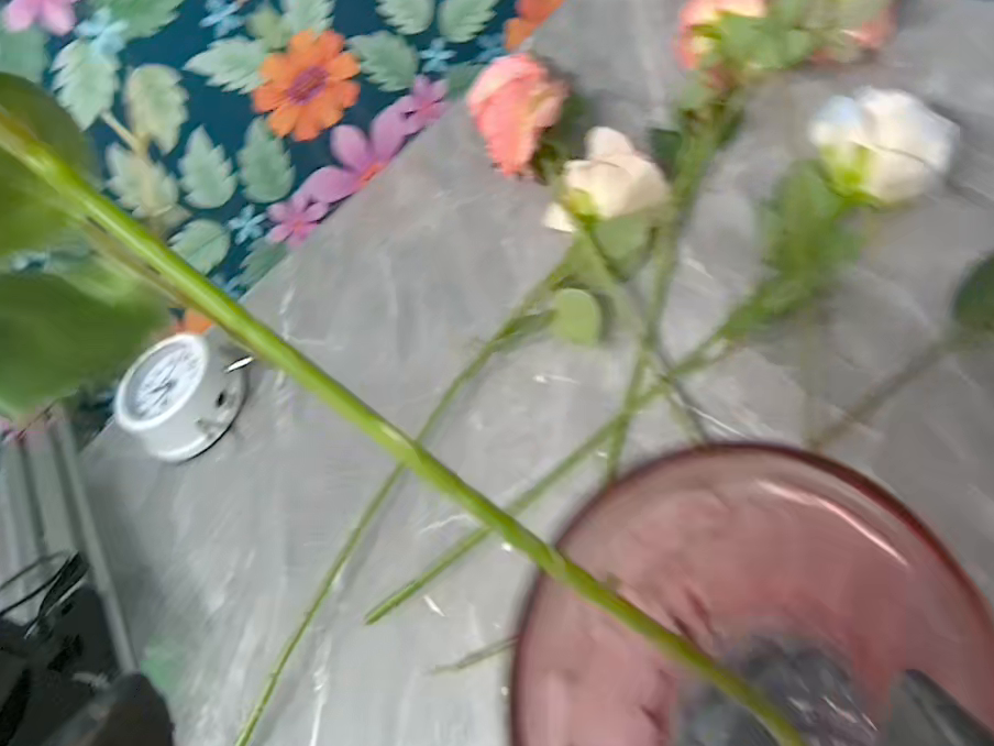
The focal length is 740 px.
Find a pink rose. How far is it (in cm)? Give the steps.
Position in the image: (514, 99)
Endpoints: (487, 147), (538, 63)
Size in pixels = √((538 − 487)² + (147 − 63)²) = 98 px
Actual size ≈ 7.5 cm
Depth = focal length × actual size / size in pixels = 740 × 7.5 / 98 = 56.6 cm
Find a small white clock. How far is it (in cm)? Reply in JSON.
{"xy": [184, 387], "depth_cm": 56.4}
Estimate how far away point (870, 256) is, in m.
0.44
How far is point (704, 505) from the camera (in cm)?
17.3
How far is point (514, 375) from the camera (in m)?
0.50
